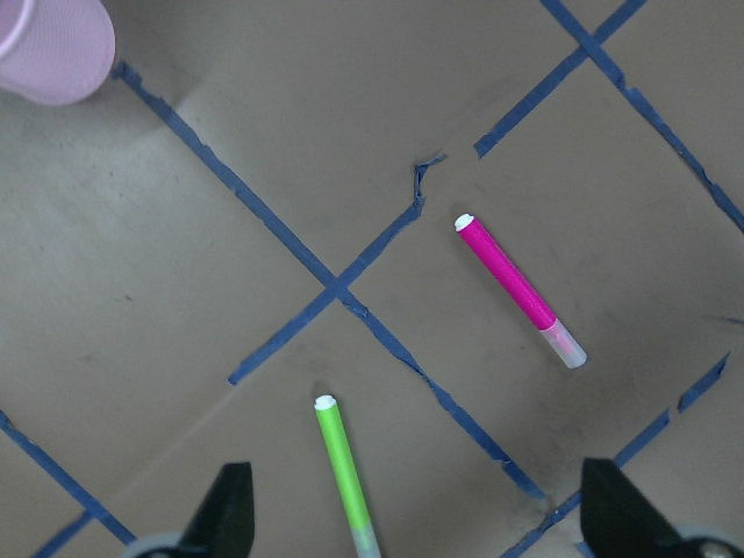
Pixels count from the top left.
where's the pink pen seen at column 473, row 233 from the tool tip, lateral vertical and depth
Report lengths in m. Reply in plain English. Looks like 0.055 m to the right, 0.070 m up and 0.213 m forward.
